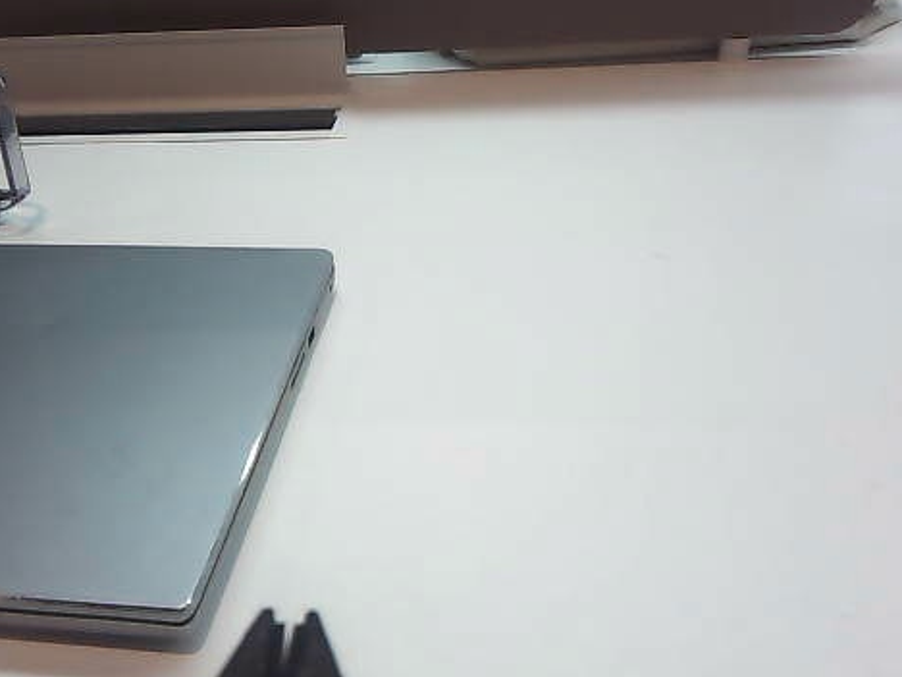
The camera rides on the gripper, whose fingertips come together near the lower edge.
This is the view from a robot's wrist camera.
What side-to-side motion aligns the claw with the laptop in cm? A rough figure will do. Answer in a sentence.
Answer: It comes to 13 centimeters left.
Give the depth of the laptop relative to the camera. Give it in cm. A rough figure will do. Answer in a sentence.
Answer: It's 34 centimeters away.
